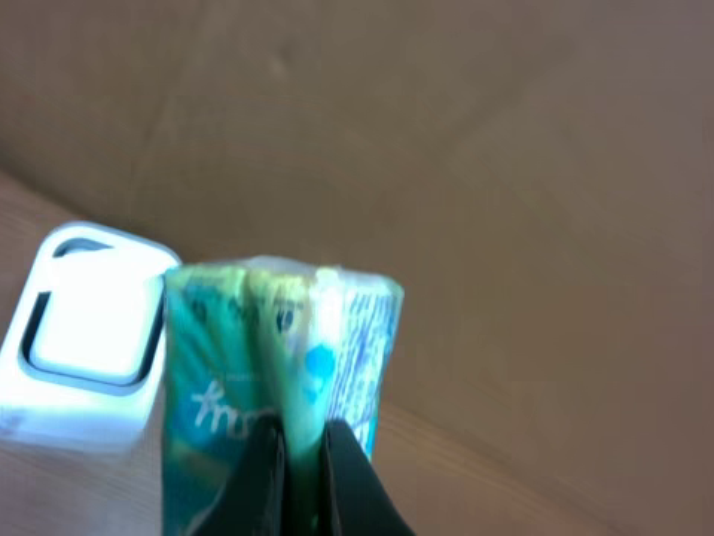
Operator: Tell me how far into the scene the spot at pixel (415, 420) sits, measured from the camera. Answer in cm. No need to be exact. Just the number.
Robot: 47
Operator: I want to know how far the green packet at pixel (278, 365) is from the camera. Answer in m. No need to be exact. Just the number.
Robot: 0.09
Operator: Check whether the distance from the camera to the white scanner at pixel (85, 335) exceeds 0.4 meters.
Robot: no
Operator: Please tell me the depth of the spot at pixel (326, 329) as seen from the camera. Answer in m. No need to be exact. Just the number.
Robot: 0.09
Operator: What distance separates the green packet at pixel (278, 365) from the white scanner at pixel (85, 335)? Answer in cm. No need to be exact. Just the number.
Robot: 23
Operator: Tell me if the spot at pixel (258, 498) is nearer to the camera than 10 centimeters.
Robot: yes
